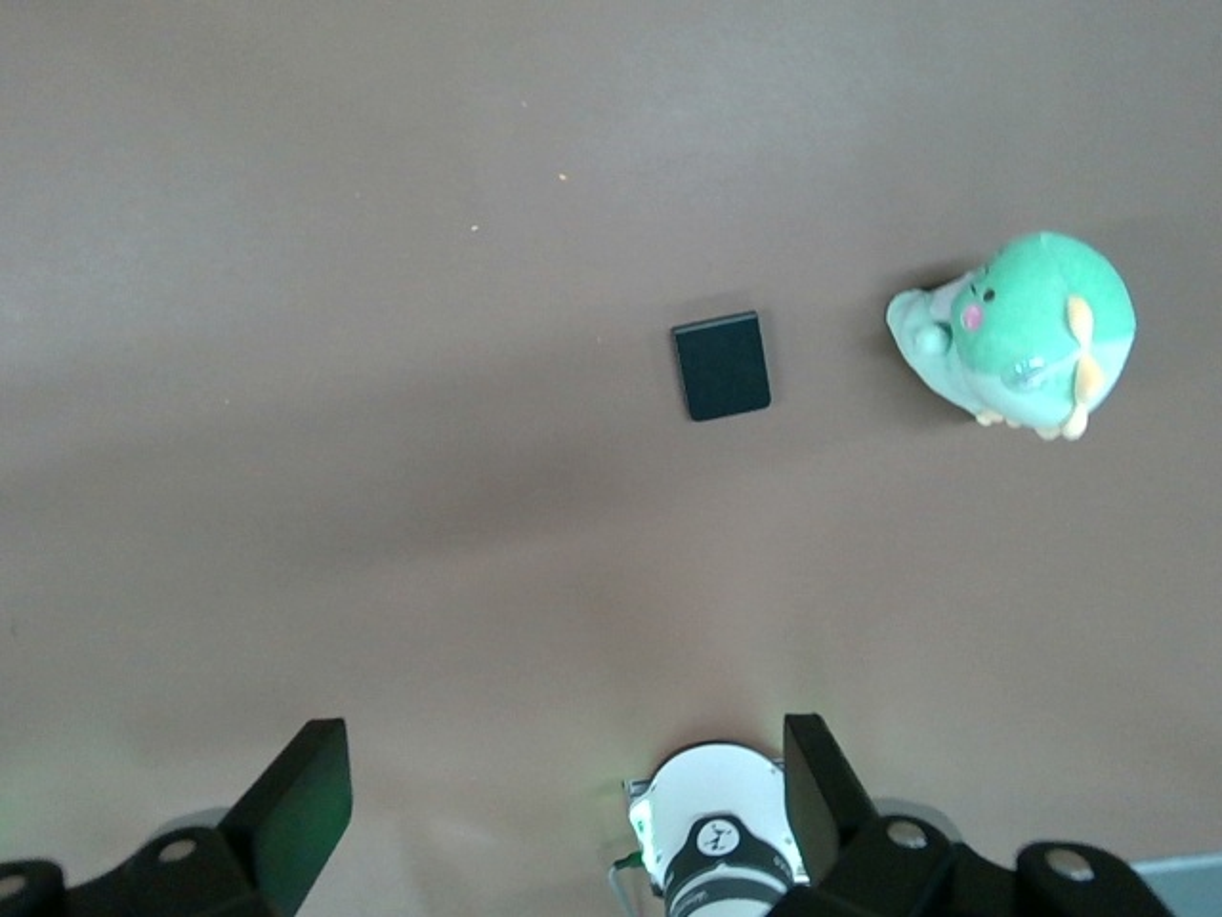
Side to side, the width of the plush dinosaur is about 16 cm.
